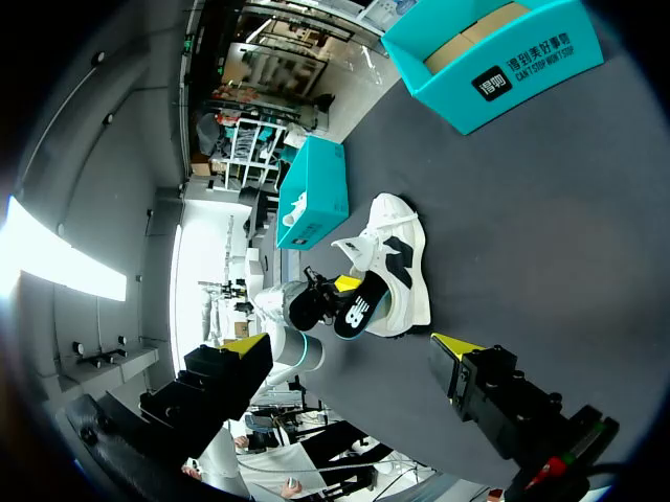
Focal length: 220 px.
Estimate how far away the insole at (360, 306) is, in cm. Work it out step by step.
Physical size ~ 4.3 cm
Opposite edges: (350, 299), (372, 315)
Apparent size = sqrt((372 - 350)**2 + (315 - 299)**2) = 27 px
Depth = focal length * physical size / apparent size = 220 * 4.3 / 27 = 35.0 cm
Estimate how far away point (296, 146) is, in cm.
328.3
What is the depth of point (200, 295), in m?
1.48
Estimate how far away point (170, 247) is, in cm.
371.3
